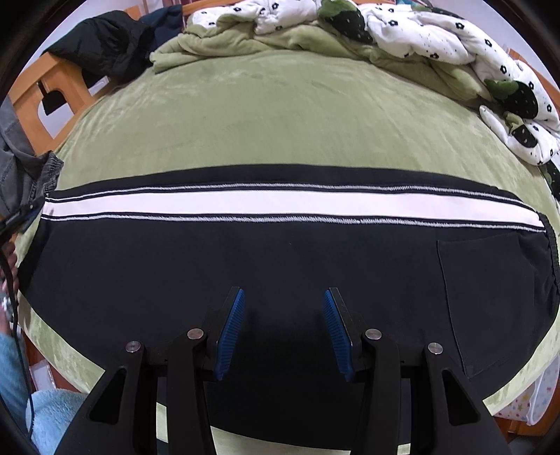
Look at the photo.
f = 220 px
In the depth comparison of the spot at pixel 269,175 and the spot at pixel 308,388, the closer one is the spot at pixel 308,388.
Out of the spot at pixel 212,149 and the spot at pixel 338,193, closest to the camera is the spot at pixel 338,193.
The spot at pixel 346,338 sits 7 cm from the camera.
